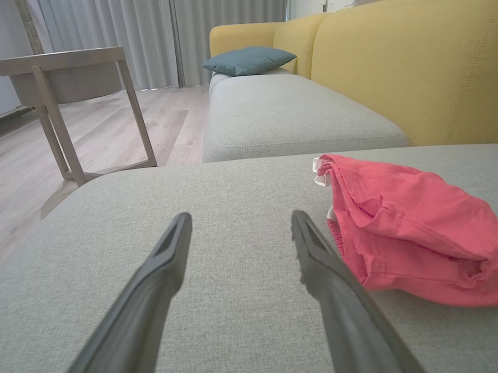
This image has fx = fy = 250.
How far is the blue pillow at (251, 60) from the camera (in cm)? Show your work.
True size ~ 65.3 cm
Edge pixels: (202, 64), (296, 57)
Apparent size = sqrt((296 - 202)**2 + (64 - 57)**2) = 94 px
Depth = focal length * true size / apparent size = 250 * 65.3 / 94 = 173.7 cm
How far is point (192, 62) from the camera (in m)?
3.384
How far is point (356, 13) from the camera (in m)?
1.027
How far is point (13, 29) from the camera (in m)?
2.472
